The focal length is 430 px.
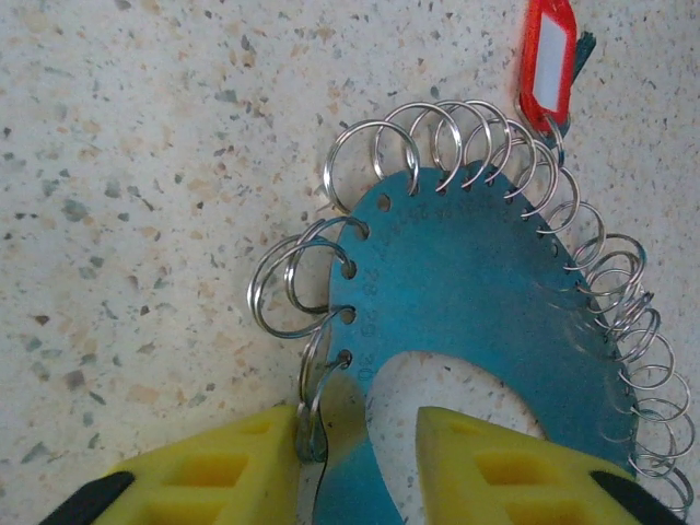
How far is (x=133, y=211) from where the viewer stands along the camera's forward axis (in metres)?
0.077

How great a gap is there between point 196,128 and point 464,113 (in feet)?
0.246

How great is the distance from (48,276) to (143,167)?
24 mm

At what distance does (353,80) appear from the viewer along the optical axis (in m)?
0.101

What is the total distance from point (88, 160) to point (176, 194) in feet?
0.050

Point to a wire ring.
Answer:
[312, 421]

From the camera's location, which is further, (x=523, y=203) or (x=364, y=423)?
(x=523, y=203)

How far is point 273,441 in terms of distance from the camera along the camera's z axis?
0.073 meters

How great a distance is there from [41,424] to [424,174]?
0.095 m

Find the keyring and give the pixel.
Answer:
(470,284)

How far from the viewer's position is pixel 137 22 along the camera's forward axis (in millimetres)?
77

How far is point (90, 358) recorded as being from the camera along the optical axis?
0.074 metres

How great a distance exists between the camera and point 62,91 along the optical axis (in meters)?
0.071

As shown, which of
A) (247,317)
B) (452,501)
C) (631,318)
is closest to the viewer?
(452,501)

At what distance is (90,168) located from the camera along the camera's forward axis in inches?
2.89

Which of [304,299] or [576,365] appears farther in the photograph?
[576,365]

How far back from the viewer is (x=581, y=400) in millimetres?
150

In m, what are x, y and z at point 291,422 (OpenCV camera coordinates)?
(-0.012, 0.030, 0.083)

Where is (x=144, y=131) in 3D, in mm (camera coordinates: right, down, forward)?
(-38, -25, 78)
